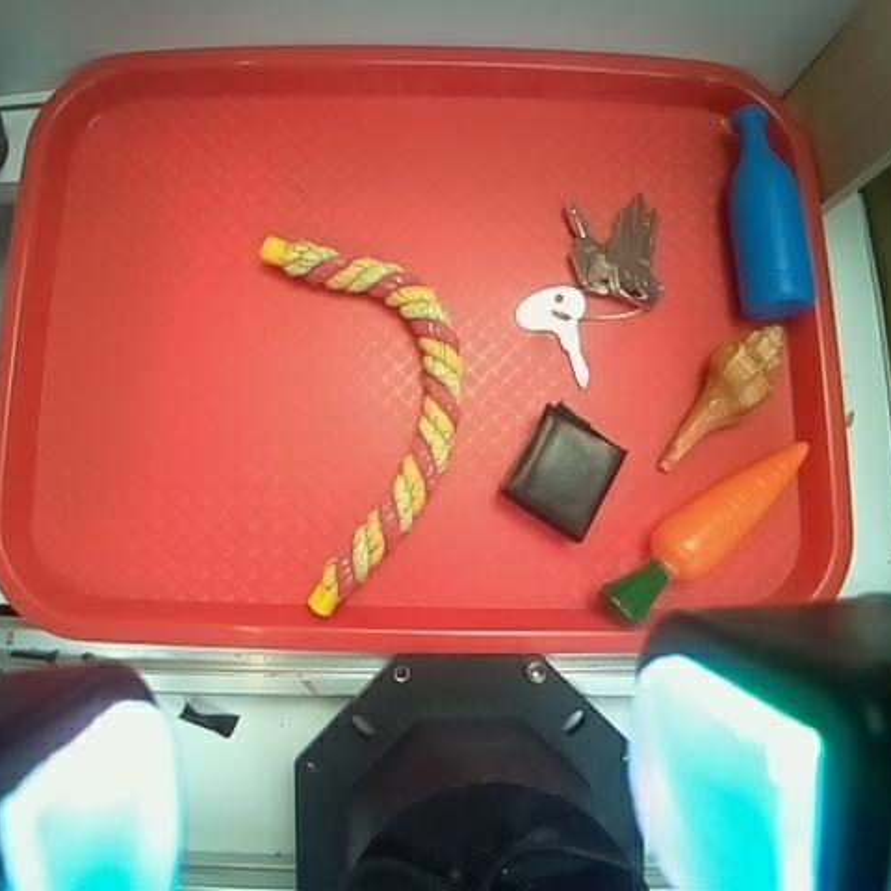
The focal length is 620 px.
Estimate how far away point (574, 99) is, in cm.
31.9
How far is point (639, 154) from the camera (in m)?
0.32
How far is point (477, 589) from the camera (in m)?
0.29
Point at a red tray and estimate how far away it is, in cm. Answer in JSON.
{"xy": [162, 372], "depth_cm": 29.9}
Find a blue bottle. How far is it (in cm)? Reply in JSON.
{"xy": [769, 212], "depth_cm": 29.2}
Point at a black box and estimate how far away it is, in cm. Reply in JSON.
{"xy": [563, 474], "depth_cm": 27.4}
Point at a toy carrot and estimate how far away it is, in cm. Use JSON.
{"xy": [721, 522], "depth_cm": 27.9}
